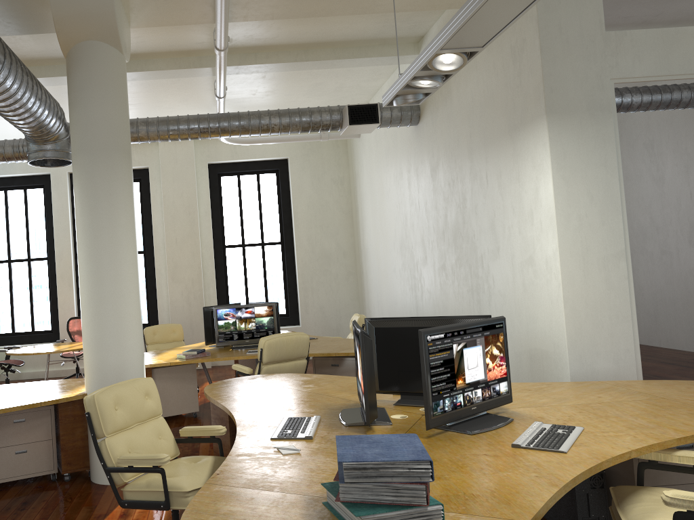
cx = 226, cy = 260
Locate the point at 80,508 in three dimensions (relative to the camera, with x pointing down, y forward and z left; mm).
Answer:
(1842, 4458, 1088)

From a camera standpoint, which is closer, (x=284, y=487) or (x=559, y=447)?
(x=284, y=487)

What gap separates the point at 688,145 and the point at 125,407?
995 centimetres

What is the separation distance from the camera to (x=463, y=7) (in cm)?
315

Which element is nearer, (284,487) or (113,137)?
(284,487)

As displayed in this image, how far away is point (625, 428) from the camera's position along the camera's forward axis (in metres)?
2.98

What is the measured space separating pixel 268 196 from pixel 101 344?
50.1 feet

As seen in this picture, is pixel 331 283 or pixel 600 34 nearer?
pixel 600 34

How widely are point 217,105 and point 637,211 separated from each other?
774 centimetres

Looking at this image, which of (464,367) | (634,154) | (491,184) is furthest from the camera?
(634,154)

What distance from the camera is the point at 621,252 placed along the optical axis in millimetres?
4795

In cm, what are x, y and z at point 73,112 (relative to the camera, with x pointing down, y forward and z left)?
(-126, 513, 131)

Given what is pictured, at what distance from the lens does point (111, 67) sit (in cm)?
513

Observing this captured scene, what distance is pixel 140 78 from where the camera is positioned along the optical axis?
305 inches

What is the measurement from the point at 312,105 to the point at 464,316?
6966 millimetres

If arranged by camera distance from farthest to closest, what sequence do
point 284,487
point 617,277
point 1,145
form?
point 1,145
point 617,277
point 284,487

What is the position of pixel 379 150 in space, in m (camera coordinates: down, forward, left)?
(-1.75, 9.61, -2.44)

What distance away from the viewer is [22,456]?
5.04 m

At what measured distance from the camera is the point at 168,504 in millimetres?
3237

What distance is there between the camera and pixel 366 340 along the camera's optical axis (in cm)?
324

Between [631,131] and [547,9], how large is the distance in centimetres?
722

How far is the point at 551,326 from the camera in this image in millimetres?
4961

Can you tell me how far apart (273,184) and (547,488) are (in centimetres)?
1793
